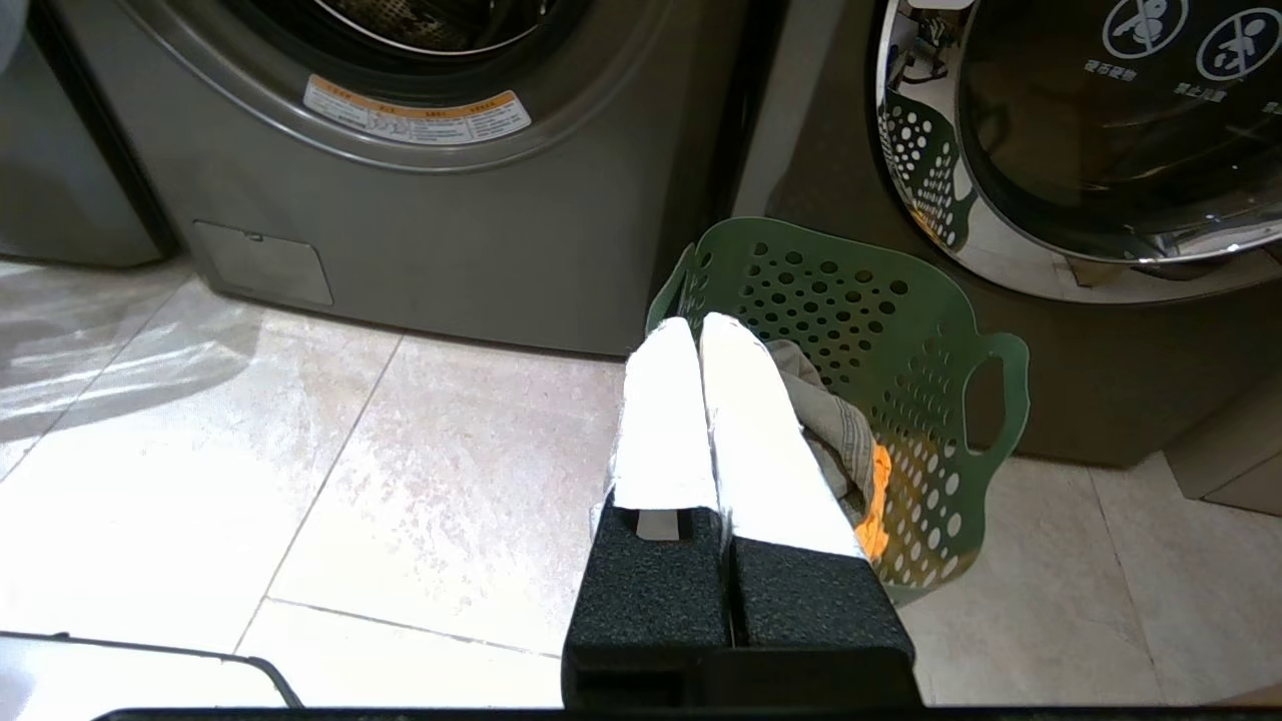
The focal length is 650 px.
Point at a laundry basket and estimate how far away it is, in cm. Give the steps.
Pixel: (962, 331)
Endpoints: (728, 219), (984, 501)
Span in the image = √((984 − 728)² + (501 − 219)²) = 381 px
True span ≈ 35.8 cm
Depth = focal length × true span / span in the image = 650 × 35.8 / 381 = 61.1 cm
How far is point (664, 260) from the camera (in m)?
0.790
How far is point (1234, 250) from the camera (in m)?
0.600
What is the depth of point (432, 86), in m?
0.637
